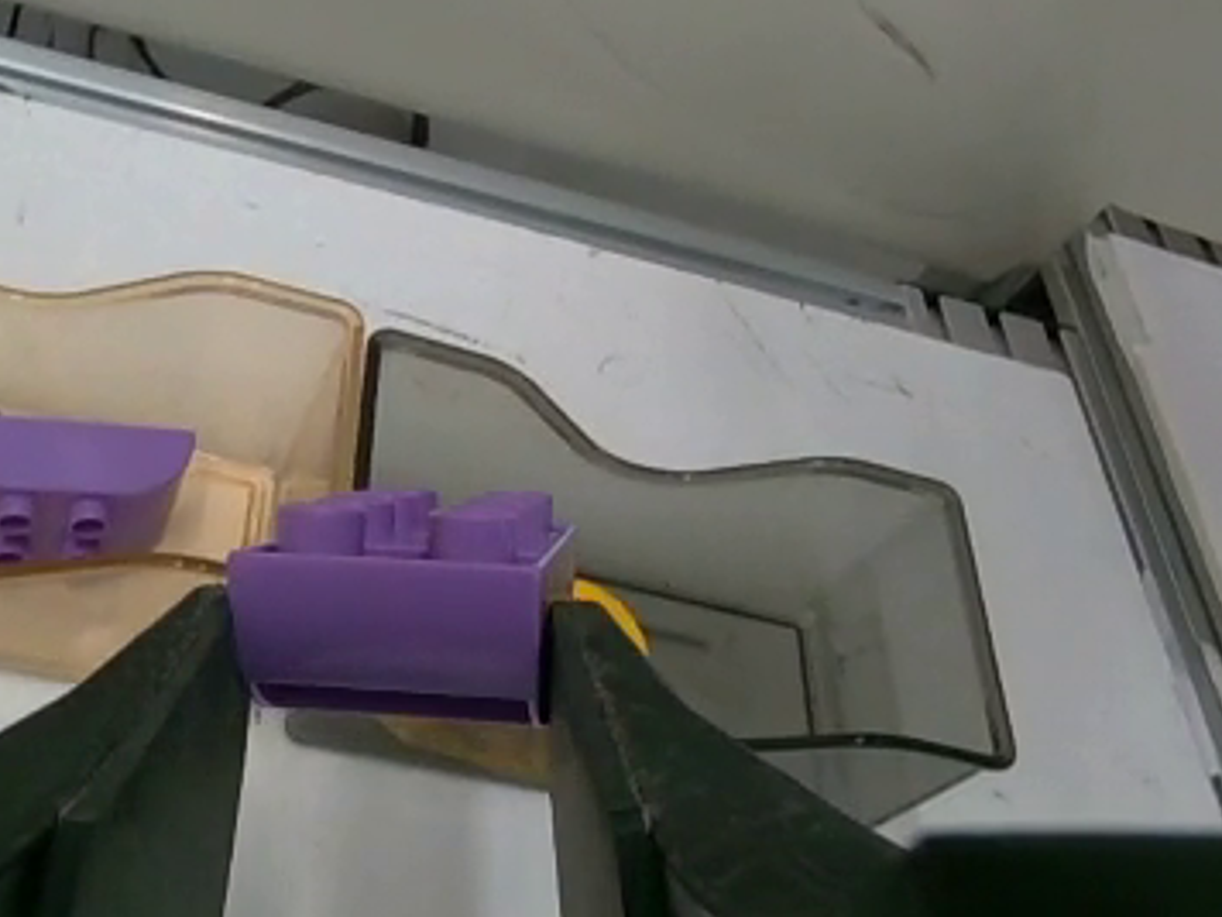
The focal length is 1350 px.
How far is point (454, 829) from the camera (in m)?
0.32
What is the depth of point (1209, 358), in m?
0.55
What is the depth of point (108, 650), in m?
0.31
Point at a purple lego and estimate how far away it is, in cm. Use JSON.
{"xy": [389, 602], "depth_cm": 13.4}
